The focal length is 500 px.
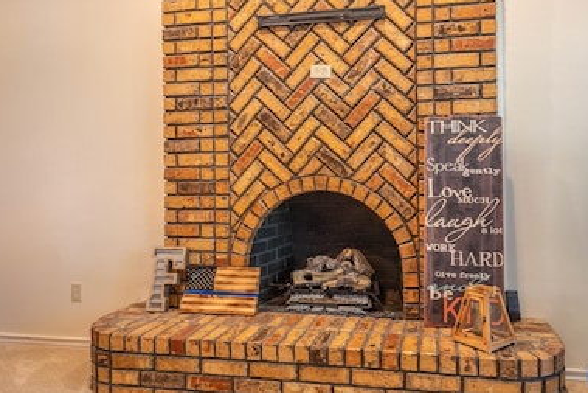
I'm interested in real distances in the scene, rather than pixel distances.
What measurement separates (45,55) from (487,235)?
2.98m

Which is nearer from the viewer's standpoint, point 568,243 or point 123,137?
point 568,243

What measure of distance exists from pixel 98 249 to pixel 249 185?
114 cm

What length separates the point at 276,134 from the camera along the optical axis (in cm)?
289

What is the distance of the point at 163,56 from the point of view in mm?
3105

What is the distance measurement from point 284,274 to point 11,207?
1.89 meters

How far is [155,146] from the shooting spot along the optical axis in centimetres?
323

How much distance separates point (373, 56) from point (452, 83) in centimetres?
45

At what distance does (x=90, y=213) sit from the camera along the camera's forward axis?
3378 mm

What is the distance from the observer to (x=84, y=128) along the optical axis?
3.37 meters

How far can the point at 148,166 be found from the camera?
3.25 meters

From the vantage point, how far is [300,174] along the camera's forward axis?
2.86 metres

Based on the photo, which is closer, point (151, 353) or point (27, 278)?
point (151, 353)

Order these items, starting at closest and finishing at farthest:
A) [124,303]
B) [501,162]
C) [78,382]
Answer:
1. [501,162]
2. [78,382]
3. [124,303]

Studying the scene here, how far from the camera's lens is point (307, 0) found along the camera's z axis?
2.80m

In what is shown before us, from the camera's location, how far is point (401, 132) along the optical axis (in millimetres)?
2670

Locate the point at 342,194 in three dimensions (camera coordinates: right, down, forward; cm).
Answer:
(30, -1, 304)

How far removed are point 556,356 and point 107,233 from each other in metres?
2.66

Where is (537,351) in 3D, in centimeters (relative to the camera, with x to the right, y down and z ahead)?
(106, 67, 210)

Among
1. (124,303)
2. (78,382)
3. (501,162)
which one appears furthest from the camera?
(124,303)

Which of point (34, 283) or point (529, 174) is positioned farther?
point (34, 283)

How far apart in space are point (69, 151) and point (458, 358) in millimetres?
2698

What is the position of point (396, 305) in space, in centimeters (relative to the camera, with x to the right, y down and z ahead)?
(61, 63, 292)
